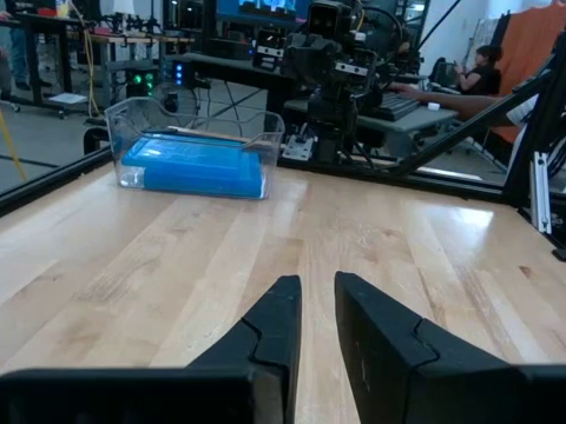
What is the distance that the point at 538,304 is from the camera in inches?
16.59

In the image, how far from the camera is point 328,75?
1.758 ft

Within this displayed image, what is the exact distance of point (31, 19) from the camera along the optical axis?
3920 millimetres

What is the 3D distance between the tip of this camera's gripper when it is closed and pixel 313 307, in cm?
26.3

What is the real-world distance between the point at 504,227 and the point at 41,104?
194.51 inches

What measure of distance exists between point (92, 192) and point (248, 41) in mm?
938

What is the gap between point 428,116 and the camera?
125.8 centimetres

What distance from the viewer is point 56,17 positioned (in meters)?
3.964

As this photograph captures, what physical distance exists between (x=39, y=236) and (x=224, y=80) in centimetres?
97.4

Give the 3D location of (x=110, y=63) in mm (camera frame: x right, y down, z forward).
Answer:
(-1993, -1720, 4369)

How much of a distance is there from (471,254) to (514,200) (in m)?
0.291

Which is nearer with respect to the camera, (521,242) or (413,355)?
(413,355)

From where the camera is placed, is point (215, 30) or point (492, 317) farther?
point (215, 30)

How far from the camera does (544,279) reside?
1.560ft

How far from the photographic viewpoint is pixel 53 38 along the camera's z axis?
426.2cm

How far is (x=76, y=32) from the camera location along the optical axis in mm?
4113

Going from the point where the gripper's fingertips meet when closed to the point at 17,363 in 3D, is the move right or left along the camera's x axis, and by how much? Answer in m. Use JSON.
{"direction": "left", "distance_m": 0.194}

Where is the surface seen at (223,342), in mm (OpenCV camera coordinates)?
(-10, 22, 65)

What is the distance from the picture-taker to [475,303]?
40.7 centimetres

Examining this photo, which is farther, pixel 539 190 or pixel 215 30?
pixel 215 30

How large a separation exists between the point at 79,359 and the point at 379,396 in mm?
265

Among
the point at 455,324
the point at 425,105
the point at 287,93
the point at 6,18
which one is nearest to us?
the point at 455,324

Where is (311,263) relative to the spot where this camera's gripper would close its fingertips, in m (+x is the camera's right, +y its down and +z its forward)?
(0.024, 0.039, 0.330)

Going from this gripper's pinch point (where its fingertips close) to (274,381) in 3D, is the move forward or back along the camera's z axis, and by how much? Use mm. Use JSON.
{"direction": "back", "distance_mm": 60}

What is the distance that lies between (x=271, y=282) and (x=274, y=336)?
33.0 centimetres

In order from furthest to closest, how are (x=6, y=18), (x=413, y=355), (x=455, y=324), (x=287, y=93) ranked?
(x=6, y=18)
(x=287, y=93)
(x=455, y=324)
(x=413, y=355)

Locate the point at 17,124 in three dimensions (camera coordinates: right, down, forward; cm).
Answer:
(-267.5, -88.4, 378.4)
